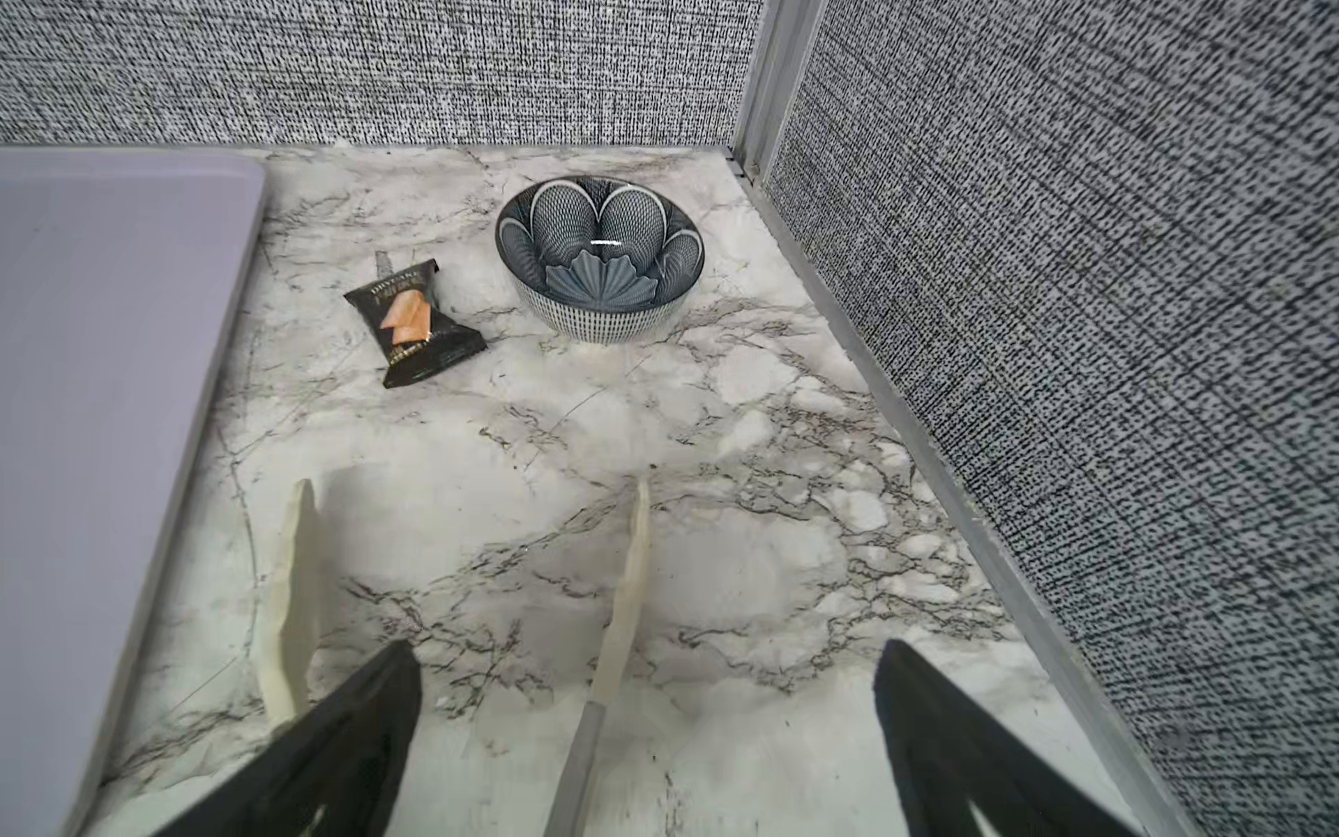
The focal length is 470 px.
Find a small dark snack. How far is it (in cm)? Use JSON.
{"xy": [425, 341], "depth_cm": 24.6}
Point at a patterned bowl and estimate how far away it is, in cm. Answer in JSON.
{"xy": [597, 245], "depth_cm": 30.6}
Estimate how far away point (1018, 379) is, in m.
0.286
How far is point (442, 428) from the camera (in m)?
0.243
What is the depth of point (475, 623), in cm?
19.4
